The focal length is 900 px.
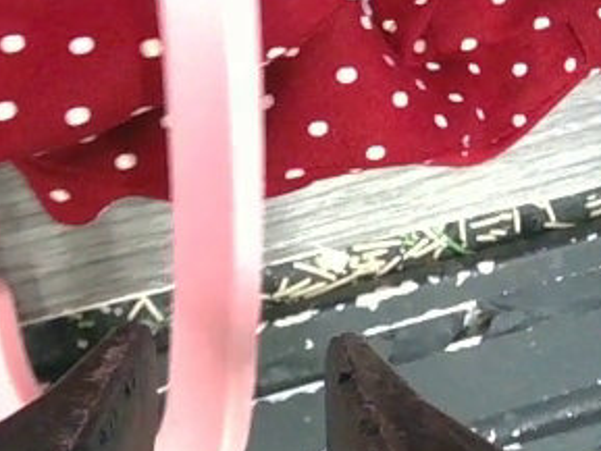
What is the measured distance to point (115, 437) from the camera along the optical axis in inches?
4.27

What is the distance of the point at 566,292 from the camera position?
0.23m

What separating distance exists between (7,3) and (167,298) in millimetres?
80

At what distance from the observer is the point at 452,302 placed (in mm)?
226

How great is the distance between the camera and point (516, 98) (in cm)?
21.4

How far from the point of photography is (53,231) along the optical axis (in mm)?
206

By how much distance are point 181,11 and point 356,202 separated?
0.294 ft

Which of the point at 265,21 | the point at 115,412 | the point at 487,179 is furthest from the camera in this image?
the point at 487,179

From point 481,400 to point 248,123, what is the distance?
11.8cm

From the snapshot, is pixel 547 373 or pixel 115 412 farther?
pixel 547 373

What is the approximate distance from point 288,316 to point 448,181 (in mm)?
51

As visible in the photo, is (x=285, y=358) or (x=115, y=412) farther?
(x=285, y=358)

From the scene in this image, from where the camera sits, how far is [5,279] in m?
0.20

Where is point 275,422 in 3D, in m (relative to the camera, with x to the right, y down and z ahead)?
(-0.006, 0.049, 0.220)

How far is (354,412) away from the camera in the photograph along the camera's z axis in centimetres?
10.6

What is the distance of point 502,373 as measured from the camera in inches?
9.08

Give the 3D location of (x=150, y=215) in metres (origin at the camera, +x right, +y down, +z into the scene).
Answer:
(-0.035, -0.002, 0.210)

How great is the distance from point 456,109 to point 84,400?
0.406 feet

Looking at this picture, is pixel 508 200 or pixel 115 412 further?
pixel 508 200

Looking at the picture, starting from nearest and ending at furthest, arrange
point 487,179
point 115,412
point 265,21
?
point 115,412
point 265,21
point 487,179

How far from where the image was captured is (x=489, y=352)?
22.9 cm

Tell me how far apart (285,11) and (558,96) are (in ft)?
0.28

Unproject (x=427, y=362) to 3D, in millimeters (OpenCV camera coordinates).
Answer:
(31, 34, 227)
